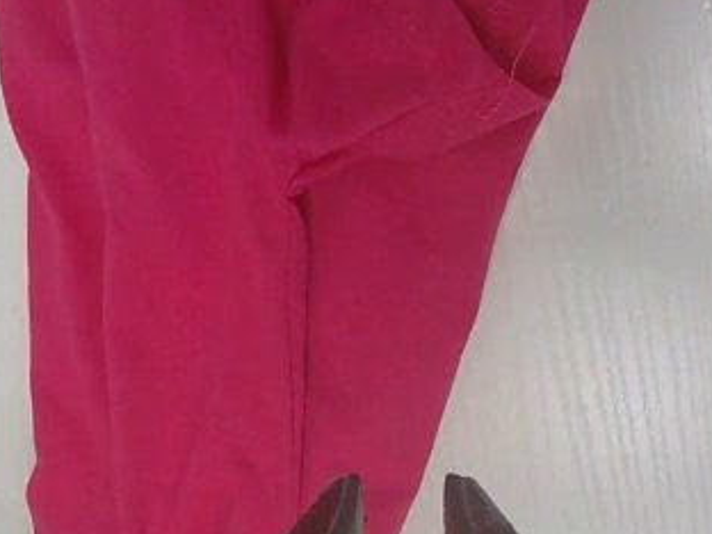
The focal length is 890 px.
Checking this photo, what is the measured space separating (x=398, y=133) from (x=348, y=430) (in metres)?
0.106

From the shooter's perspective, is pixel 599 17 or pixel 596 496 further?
pixel 596 496

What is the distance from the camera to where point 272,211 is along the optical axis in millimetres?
281

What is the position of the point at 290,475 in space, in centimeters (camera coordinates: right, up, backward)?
(-2.3, -7.5, -31.5)

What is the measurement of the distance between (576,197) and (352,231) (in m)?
0.070

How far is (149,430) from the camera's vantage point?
1.072 ft

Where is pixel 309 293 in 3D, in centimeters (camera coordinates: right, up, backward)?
(-1.5, -0.9, -29.6)

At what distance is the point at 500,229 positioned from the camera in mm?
286

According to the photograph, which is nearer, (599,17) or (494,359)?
(599,17)

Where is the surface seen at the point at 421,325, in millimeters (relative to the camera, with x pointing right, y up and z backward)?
(21, -19, -290)

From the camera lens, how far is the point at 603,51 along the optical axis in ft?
0.858

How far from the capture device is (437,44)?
0.247 m

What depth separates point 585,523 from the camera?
1.011ft

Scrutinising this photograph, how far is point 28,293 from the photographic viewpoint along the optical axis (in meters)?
0.343

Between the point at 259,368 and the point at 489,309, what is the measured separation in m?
0.081

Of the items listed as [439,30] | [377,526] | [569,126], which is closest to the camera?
[439,30]

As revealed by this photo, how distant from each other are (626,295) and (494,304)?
0.141 ft

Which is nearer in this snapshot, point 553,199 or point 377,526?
point 553,199

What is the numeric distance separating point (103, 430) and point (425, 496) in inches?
5.00

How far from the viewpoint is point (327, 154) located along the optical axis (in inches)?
10.53

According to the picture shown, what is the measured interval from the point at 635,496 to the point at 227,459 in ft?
0.486

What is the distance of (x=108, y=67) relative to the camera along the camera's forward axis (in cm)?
27.4

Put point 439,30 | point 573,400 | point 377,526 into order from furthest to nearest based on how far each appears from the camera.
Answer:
point 377,526 → point 573,400 → point 439,30
